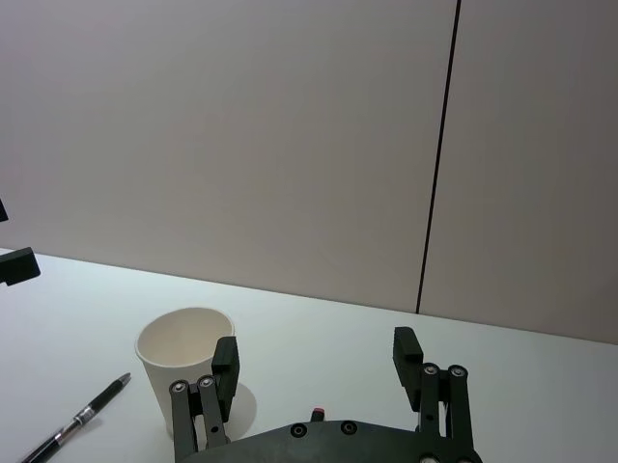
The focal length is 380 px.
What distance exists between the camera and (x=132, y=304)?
1.925 ft

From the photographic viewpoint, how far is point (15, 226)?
721 mm

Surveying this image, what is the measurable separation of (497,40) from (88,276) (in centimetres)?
69.5

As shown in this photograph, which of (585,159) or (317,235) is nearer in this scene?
(585,159)

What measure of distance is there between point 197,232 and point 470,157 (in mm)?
417

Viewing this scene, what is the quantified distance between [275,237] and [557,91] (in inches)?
15.64

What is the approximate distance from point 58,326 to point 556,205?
26.97 inches

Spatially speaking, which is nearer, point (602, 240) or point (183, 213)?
point (602, 240)

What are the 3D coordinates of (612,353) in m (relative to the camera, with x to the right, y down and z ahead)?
(0.399, 0.159, 0.491)

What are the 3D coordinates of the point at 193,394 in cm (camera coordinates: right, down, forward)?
(-4.1, 6.0, 13.8)

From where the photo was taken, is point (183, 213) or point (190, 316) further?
point (183, 213)

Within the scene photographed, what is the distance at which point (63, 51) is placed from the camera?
54.6 centimetres

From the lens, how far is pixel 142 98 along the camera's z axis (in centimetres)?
54.6

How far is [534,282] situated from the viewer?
0.501m

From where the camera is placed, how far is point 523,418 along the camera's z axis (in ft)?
1.351

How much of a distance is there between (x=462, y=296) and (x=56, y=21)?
69.2cm

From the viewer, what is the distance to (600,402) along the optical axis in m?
0.428

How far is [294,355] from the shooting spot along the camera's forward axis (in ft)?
1.618

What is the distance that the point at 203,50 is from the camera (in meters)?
0.494

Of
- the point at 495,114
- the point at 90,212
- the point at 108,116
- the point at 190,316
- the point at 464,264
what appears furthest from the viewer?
the point at 90,212

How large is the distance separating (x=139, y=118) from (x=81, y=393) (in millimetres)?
377

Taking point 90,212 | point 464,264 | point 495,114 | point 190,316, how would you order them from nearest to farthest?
1. point 190,316
2. point 495,114
3. point 464,264
4. point 90,212

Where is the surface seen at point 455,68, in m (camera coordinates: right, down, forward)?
(0.168, -0.186, 0.426)
